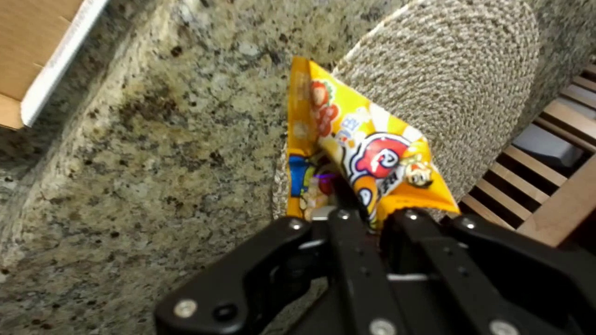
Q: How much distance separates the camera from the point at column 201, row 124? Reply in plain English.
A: The distance from the camera to the point at column 201, row 124 is 25.2 centimetres.
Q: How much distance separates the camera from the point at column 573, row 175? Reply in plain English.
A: The distance from the camera to the point at column 573, row 175 is 66.0 centimetres.
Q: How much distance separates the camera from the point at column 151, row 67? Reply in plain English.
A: The distance from the camera to the point at column 151, row 67 is 21.2 centimetres.
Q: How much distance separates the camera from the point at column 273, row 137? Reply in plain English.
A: The distance from the camera to the point at column 273, row 137 is 29.1 centimetres.
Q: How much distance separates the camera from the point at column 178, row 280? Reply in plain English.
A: The distance from the camera to the point at column 178, row 280 is 34.6 centimetres.
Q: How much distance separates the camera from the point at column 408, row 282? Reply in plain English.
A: The distance from the camera to the point at column 408, row 282 is 9.6 centimetres.
